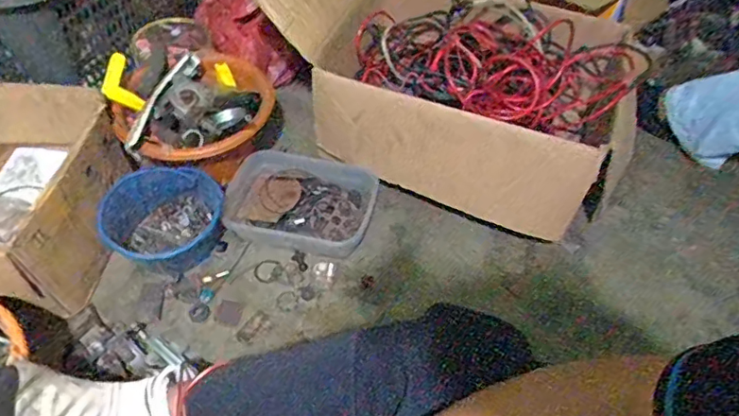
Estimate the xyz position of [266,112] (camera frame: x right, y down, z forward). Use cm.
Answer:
(-17.5, -16.3, 92.6)

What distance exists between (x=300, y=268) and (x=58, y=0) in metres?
0.568

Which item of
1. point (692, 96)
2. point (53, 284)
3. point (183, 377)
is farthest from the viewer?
point (692, 96)

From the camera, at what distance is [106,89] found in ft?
2.879

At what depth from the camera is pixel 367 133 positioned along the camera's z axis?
91.1 centimetres

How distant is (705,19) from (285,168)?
3.248 feet

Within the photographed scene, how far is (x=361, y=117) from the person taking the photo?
2.936 feet

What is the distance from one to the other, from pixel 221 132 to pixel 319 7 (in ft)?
0.914

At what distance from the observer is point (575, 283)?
0.936 meters

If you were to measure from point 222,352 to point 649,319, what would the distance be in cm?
68.4

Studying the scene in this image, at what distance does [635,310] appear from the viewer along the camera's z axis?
90.2 cm

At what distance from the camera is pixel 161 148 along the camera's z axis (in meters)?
0.846

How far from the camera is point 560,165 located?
85.5cm

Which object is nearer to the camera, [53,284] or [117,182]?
[53,284]

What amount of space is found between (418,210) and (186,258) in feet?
1.323

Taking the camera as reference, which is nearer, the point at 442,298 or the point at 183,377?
the point at 183,377

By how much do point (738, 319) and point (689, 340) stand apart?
84 millimetres

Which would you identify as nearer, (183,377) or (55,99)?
(183,377)

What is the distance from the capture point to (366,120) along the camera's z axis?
0.896 metres

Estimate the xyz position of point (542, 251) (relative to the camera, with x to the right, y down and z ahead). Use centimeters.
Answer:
(30.0, 7.4, 93.8)

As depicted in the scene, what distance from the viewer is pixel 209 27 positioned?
1112 millimetres

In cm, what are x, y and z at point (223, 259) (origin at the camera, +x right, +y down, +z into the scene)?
(-24.3, 8.6, 90.3)

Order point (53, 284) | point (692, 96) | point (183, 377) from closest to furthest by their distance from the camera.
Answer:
point (183, 377), point (53, 284), point (692, 96)
